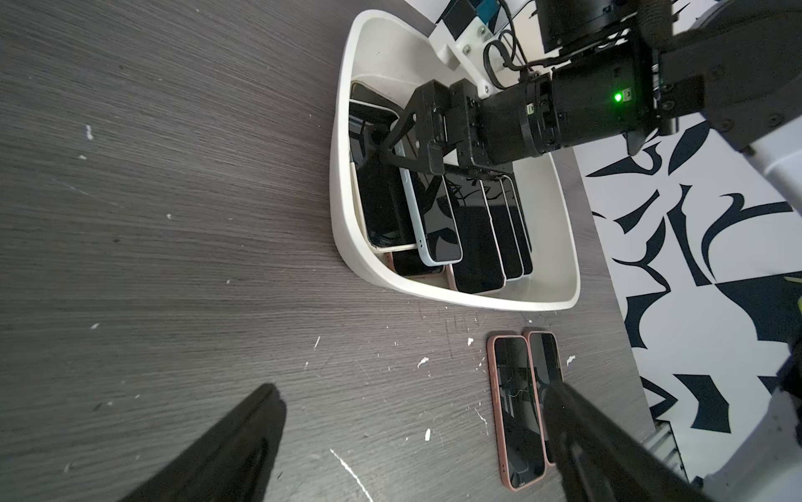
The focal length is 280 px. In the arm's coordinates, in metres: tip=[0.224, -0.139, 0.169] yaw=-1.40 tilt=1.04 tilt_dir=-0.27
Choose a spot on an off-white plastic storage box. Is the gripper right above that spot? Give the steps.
Off-white plastic storage box: at (391, 60)
Where the gripper would land: (285, 389)
Gap right in the image ≈ 0.048 m
Gap up in the image ≈ 0.327 m
Image right, in the arm's axes = (cos(yaw), sin(yaw)) = (cos(-1.40), sin(-1.40)) = (0.170, -0.985)
Image up, in the arm's axes = (-sin(yaw), cos(yaw)) = (0.985, 0.170)
Move = gap right × image right + gap up × image up = 0.048 × (0.170, -0.985) + 0.327 × (0.985, 0.170) = (0.330, 0.008) m
New position = tip + move = (0.224, -0.139) + (0.330, 0.008) = (0.554, -0.131) m
Distance to move = √(0.330² + 0.008²) = 0.330 m
Lined up (within 0.02 m)? 0.330 ≥ 0.02, so no
